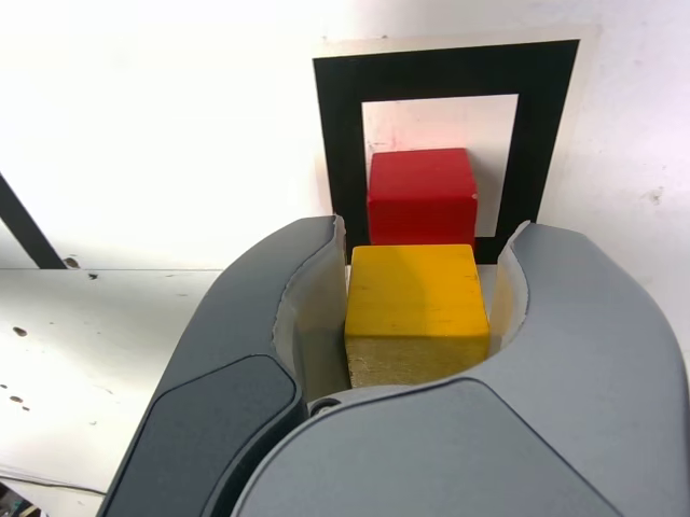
- Estimate the camera's range to the spot at [54, 382]. [centimetres]
= 35.0
- depth of the red cube seen at [422, 197]
[centimetres]
= 15.3
- From this vantage point, how far off is the spot at [557, 113] (centimetres)?
= 16.5
